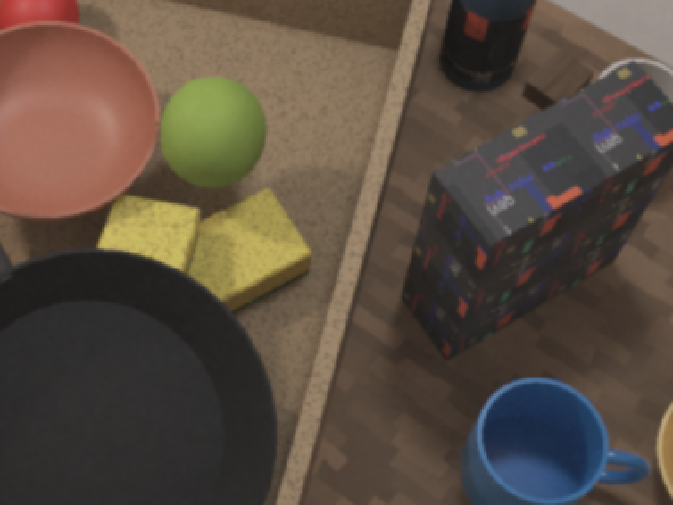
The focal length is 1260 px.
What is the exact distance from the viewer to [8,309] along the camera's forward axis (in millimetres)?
837

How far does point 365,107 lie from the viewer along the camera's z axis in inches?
41.97

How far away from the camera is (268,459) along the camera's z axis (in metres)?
0.84

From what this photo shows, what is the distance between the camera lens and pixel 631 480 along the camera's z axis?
914 millimetres

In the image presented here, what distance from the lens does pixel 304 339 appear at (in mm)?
978

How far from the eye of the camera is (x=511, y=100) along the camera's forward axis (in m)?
1.08

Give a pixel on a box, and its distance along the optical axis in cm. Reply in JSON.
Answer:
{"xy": [540, 207], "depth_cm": 80.0}

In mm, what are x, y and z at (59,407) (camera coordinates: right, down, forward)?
(-187, 105, 844)

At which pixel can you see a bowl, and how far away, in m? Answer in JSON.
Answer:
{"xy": [47, 120], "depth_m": 0.988}

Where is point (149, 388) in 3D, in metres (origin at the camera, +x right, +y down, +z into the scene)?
(-0.129, 0.094, 0.867)

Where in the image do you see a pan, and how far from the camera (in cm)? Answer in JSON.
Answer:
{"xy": [81, 414], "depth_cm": 84.7}

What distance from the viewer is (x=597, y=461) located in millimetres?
886

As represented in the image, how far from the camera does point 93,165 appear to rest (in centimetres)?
97.8
